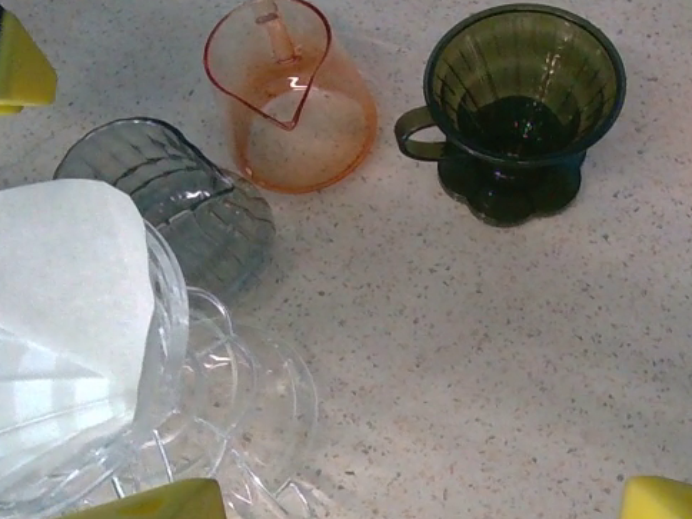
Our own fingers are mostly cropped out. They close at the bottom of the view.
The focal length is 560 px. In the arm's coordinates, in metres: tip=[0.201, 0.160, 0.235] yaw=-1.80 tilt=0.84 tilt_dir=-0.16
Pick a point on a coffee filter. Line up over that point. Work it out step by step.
Coffee filter: pixel (42, 258)
Going straight down, the gripper lands at: (451, 516)
Offset right in the image ≈ -0.125 m
Offset up in the image ≈ 0.077 m
Image right, in the arm's axes = (cos(yaw), sin(yaw)) = (cos(-1.80), sin(-1.80)) = (-0.227, -0.974)
Image up, in the arm's axes = (-sin(yaw), cos(yaw)) = (0.974, -0.227)
Move = offset right × image right + offset up × image up = -0.125 × (-0.227, -0.974) + 0.077 × (0.974, -0.227) = (0.103, 0.104) m
Goal = tip + move = (0.201, 0.160) + (0.103, 0.104) = (0.304, 0.264) m
Length of the move = √(0.103² + 0.104²) = 0.146 m
Lined up already (within 0.02 m)? 0.146 ≥ 0.02, so no
